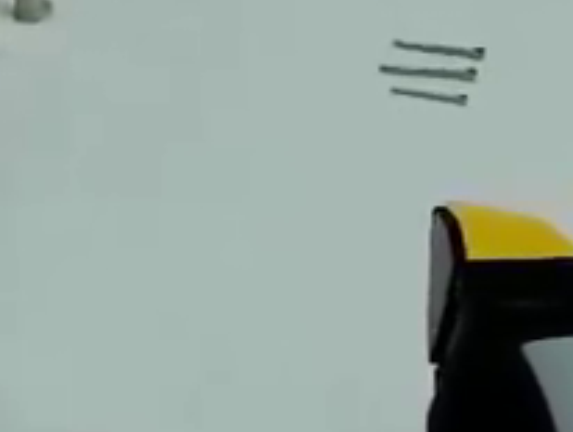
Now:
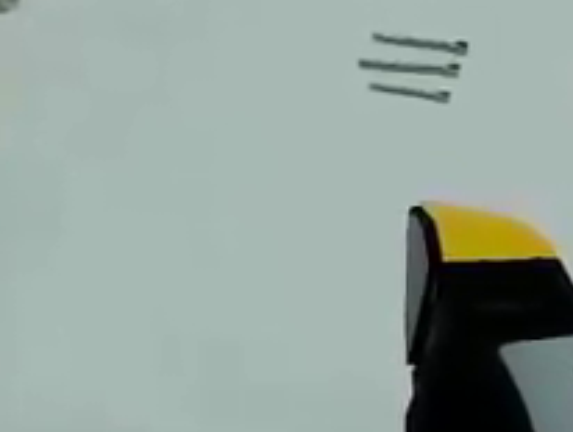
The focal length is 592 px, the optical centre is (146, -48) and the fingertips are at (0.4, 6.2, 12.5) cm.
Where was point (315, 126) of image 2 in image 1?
[338, 131]
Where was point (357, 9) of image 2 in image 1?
[377, 19]
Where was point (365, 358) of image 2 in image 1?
[387, 357]
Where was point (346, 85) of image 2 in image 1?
[366, 91]
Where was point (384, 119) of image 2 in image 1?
[403, 123]
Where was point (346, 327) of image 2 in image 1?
[363, 333]
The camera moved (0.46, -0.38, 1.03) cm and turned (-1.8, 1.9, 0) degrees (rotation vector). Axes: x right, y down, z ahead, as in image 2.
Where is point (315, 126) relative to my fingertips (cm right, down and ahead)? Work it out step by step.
Match in image 1: (338, 131)
Lens distortion: too large to triangulate
Depth by eye ≈ 24.7 cm
Right of the camera ≈ 7.5 cm
Down from the camera ≈ 7.7 cm
From the fingertips = (right, down, depth) − fingertips = (7.5, 7.7, 24.7) − (0.4, 6.2, 12.5) = (7.1, 1.5, 12.2) cm
Is that point where the fingertips would close? no
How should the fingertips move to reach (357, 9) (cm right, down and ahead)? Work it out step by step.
Match in image 1: (377, 19)
Lens distortion: too large to triangulate
Depth by eye ≈ 31.9 cm
Right of the camera ≈ 11.9 cm
Down from the camera ≈ 3.3 cm
From the fingertips = (right, down, depth) − fingertips = (11.9, 3.3, 31.9) − (0.4, 6.2, 12.5) = (11.5, -2.9, 19.4) cm
Is that point where the fingertips would close? no
